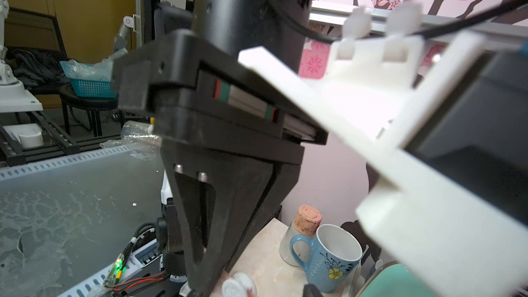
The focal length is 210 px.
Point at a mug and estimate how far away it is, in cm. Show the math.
Position in the image: (329, 275)
Edge pixels: (303, 269), (355, 238)
Span in the image = sqrt((355 - 303)**2 + (269 - 238)**2) = 61 px
True span ~ 11.2 cm
Distance = focal length * true span / span in the image = 210 * 11.2 / 61 = 38.6 cm
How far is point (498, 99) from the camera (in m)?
0.041
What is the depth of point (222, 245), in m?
0.099
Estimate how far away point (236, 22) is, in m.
0.090
